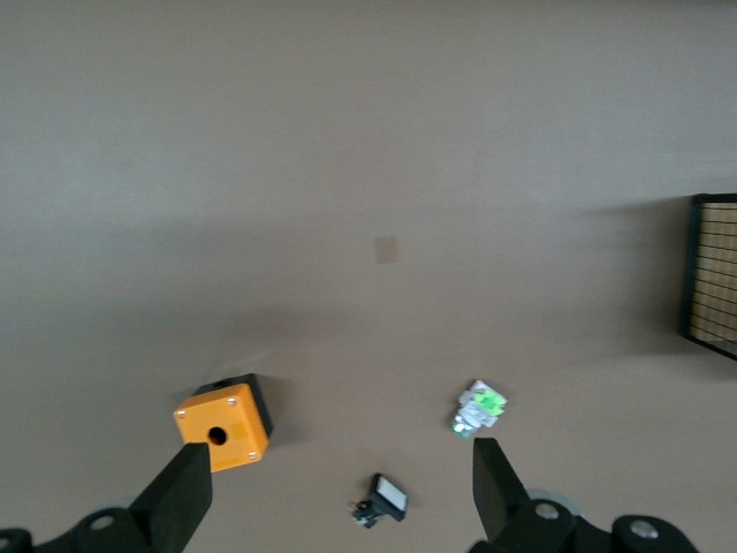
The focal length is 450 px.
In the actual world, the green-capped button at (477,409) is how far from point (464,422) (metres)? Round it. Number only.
0.02
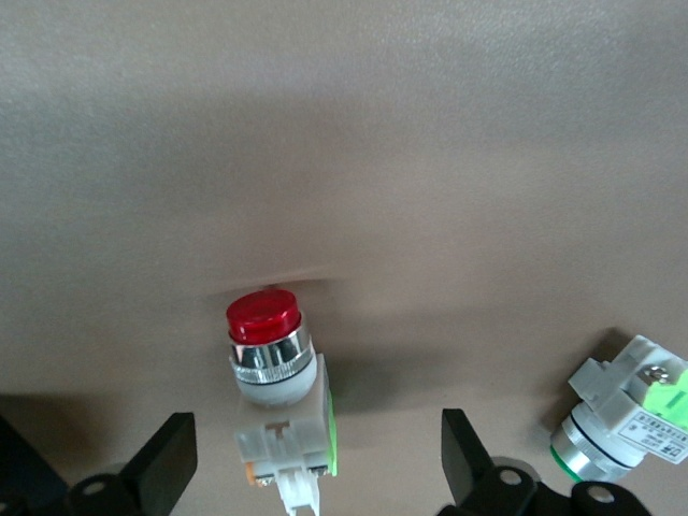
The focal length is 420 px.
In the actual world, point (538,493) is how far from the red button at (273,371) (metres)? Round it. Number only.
0.08
